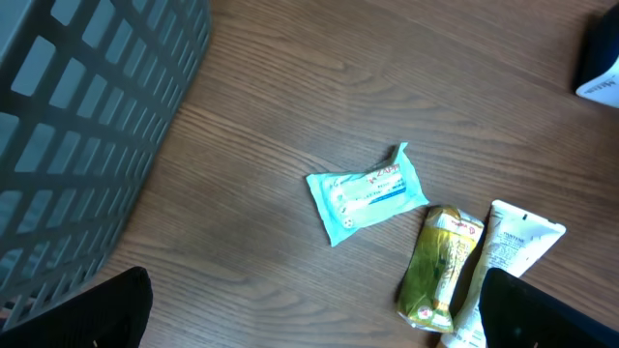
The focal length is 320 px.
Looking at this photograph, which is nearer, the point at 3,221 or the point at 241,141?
the point at 3,221

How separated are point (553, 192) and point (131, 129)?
1.612 ft

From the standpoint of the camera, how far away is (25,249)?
18.7cm

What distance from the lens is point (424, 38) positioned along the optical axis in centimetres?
39.9

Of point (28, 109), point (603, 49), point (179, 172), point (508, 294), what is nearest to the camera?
point (508, 294)

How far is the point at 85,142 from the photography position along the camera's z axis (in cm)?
20.1

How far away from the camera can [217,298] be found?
35.9cm

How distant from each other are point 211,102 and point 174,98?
0.162 ft

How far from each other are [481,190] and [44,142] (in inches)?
16.79

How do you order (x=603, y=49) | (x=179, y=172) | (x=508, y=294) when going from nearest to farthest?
(x=508, y=294), (x=179, y=172), (x=603, y=49)

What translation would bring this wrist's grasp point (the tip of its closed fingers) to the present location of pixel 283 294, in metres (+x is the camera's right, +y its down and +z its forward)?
(-0.031, 0.106, 0.271)

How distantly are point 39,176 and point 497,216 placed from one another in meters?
0.438

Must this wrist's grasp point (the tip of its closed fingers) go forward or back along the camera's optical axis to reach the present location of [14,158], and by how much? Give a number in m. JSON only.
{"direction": "forward", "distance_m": 0.054}

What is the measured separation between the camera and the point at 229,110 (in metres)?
0.371

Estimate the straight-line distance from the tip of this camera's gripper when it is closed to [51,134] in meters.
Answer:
0.166

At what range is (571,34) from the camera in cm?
41.8

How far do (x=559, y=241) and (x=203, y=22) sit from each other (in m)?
0.500

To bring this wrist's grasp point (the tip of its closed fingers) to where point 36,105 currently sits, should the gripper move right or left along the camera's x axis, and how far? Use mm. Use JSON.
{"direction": "left", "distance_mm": 130}

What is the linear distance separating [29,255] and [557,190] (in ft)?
1.773

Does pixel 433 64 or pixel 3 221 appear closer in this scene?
pixel 3 221

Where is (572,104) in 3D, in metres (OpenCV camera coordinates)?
(0.347, -0.093, 0.413)

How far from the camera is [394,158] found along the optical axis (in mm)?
365

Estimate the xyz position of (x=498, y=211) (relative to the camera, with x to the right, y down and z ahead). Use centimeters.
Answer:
(23.2, 4.5, 38.6)

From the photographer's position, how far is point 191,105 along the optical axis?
367 mm

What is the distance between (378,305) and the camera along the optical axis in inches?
14.82

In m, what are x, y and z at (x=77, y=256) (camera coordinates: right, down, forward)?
(-0.196, 0.069, 0.261)

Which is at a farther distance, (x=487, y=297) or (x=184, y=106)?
(x=184, y=106)
